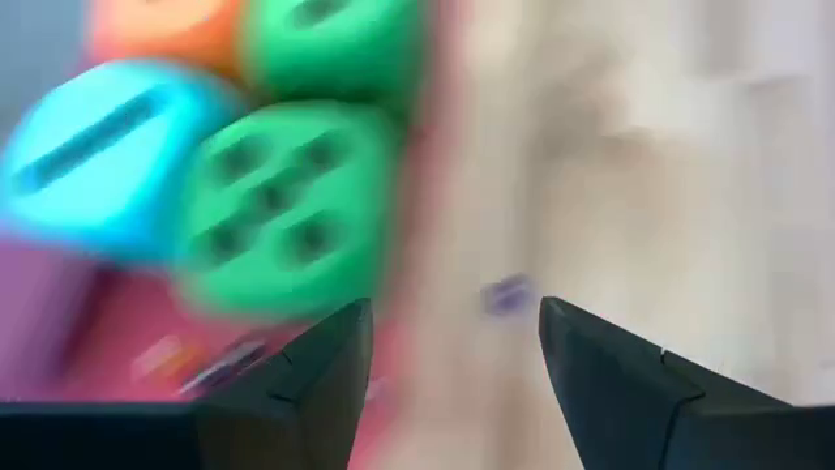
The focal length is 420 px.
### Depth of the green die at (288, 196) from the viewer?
15.4 cm.

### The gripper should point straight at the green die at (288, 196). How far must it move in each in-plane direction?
5.9 cm to the left, then 1.7 cm up.

